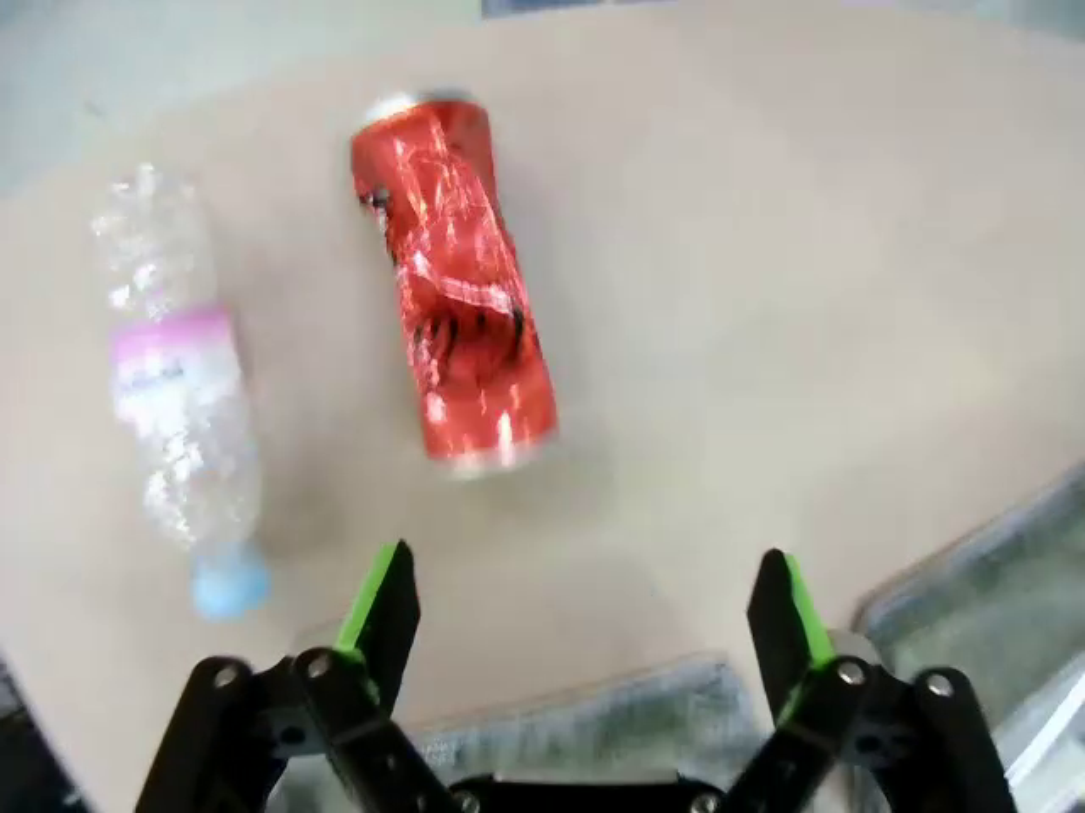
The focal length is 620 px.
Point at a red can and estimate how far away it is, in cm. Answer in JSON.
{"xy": [419, 153], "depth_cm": 18.8}
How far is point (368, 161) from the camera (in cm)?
19.4
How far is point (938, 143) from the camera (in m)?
0.256
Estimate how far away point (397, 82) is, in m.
0.225
